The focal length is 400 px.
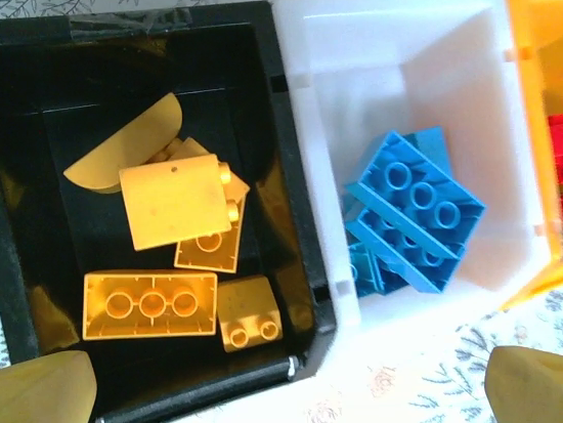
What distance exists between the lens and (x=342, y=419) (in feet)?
0.83

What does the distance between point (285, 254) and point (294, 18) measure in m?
0.10

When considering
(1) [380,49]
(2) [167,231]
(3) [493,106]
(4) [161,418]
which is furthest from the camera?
(1) [380,49]

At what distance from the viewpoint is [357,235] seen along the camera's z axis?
0.21 metres

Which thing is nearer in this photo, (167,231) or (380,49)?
(167,231)

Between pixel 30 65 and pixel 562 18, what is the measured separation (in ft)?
0.92

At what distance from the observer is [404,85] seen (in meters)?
0.27

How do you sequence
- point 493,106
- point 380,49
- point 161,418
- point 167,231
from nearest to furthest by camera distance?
point 167,231 < point 161,418 < point 493,106 < point 380,49

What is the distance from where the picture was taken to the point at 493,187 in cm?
21.9

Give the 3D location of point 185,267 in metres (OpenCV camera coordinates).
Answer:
(-0.052, 0.031, 0.217)

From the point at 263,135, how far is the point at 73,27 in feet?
0.28

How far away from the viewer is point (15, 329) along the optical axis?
0.448 feet

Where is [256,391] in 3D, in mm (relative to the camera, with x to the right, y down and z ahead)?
(-13, 90, 197)

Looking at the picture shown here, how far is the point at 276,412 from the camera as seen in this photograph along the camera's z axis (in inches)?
9.52

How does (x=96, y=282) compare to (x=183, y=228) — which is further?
(x=96, y=282)

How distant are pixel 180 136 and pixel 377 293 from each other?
0.14m

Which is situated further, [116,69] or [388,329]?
[388,329]

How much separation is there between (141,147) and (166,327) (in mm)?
91

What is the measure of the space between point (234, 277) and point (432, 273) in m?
0.11

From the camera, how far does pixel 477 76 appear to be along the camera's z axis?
21.4 cm

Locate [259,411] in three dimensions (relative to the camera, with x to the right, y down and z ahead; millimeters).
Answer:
(-13, 122, 239)

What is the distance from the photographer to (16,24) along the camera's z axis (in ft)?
0.47

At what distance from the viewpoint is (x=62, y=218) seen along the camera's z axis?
0.20 m
